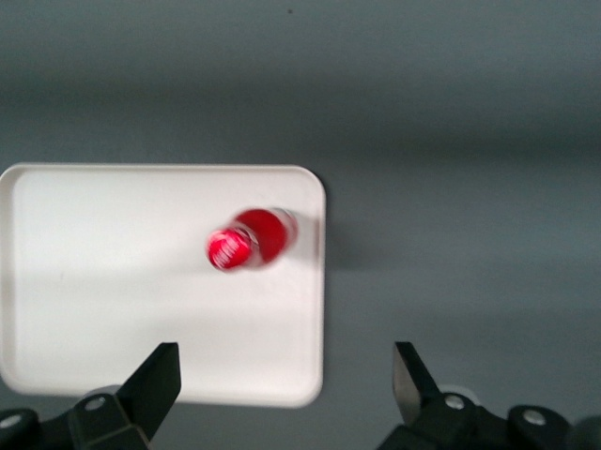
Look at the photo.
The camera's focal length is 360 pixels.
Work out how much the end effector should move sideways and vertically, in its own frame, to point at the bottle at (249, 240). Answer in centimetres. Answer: left by 2.9 cm / up by 3.0 cm
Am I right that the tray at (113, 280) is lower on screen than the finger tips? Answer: no
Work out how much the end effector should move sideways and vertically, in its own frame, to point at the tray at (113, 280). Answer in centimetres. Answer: left by 21.1 cm / down by 4.3 cm
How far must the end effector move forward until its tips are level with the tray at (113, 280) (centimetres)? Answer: roughly 25.2 cm
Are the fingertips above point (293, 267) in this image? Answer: no
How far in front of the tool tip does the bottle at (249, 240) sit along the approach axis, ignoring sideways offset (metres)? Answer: roughly 0.100 m
